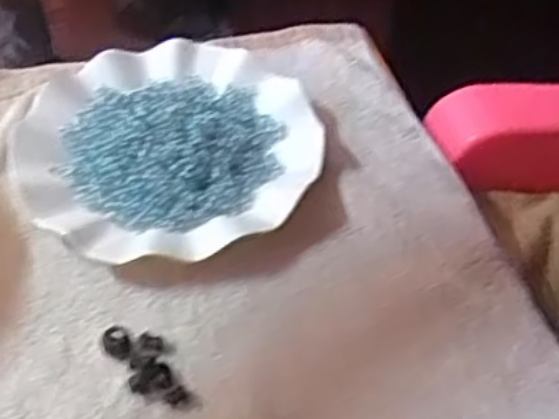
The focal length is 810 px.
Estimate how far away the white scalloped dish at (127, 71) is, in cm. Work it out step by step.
Opposite edges: (7, 151), (325, 151)
Real size ≈ 19.6 cm
Size in pixels = 325 - 7 = 318 px
Distance from the camera = focal length · real size / size in pixels = 810 · 19.6 / 318 = 49.9 cm
